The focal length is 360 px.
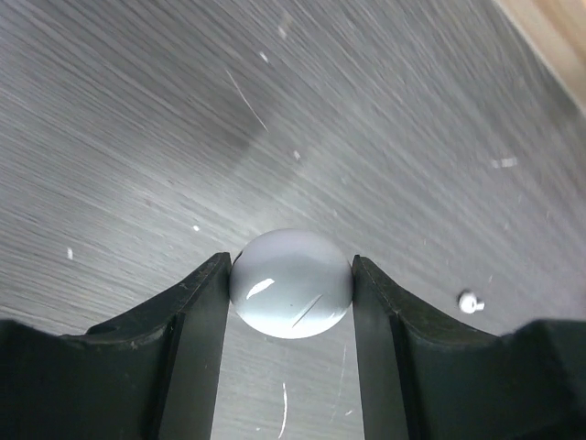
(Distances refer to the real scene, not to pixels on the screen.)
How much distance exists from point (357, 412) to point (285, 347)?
5.51 inches

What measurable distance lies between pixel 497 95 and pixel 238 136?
16.8 centimetres

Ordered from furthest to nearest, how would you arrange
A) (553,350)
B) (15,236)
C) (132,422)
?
(15,236), (132,422), (553,350)

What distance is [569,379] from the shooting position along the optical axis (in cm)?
3.6

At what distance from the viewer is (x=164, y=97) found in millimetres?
175

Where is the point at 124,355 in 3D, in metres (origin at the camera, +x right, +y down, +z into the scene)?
(-0.026, 0.021, 0.056)

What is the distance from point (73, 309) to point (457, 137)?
0.265 meters

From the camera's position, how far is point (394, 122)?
0.217 m

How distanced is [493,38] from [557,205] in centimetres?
16.5

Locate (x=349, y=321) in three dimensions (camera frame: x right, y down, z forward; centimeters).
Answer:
(4.5, 8.1, 29.1)

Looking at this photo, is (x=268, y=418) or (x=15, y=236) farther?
(x=268, y=418)

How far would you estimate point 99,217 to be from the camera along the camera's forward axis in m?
0.194

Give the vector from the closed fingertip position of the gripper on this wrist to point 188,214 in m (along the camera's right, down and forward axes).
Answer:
(-0.058, -0.021, 0.058)

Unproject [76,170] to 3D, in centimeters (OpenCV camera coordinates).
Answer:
(-10.9, -2.6, 17.9)

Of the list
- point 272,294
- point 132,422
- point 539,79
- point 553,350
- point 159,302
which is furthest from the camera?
point 539,79

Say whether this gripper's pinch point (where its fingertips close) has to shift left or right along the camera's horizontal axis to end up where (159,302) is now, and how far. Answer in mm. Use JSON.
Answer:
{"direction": "left", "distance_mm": 32}

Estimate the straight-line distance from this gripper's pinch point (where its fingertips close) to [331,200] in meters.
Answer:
0.091

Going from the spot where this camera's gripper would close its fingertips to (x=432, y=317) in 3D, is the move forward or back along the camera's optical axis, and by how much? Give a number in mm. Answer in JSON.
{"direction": "back", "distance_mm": 66}

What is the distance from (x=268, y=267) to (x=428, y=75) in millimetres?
153

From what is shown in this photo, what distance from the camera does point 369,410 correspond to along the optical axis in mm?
108

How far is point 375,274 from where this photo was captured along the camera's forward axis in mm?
117

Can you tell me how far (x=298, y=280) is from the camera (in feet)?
0.445

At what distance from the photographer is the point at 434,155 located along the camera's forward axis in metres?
0.237

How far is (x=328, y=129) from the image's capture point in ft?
0.680

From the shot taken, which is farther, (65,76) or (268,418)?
(268,418)

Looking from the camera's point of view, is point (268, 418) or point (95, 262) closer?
point (95, 262)

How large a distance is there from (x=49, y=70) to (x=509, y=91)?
259 mm
